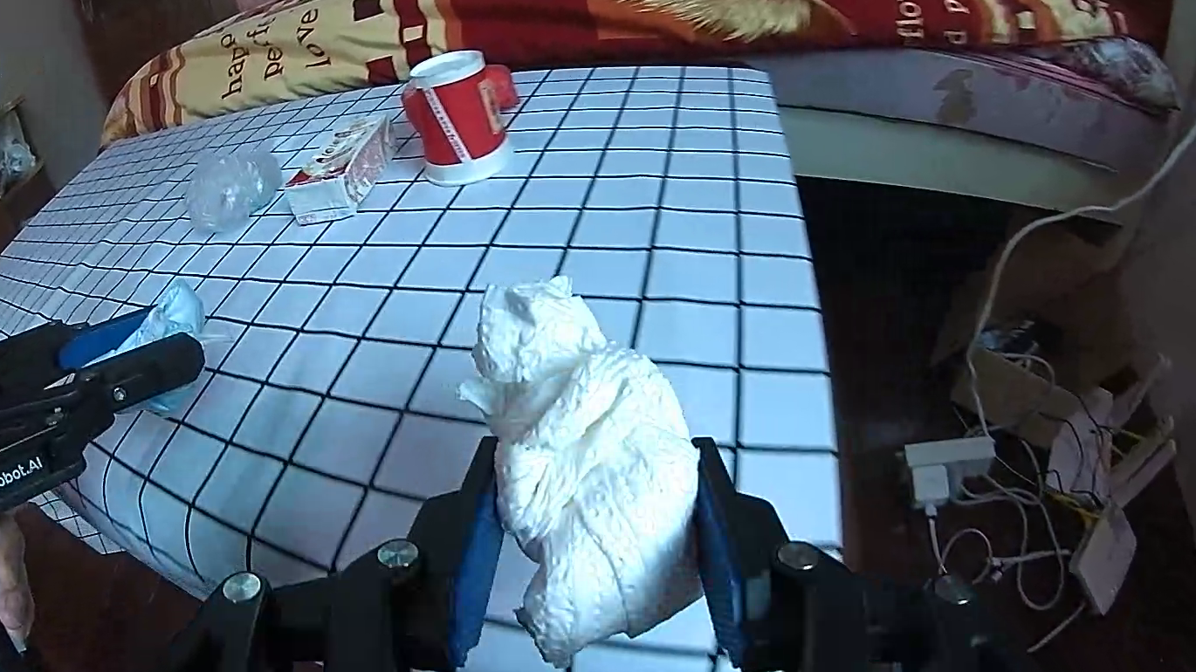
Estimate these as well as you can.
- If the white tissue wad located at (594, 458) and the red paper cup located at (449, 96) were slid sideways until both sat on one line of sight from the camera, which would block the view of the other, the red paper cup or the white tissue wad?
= the white tissue wad
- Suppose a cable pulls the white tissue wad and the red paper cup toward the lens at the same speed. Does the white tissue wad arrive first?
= yes
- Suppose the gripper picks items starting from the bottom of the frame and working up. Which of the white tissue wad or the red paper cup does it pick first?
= the white tissue wad
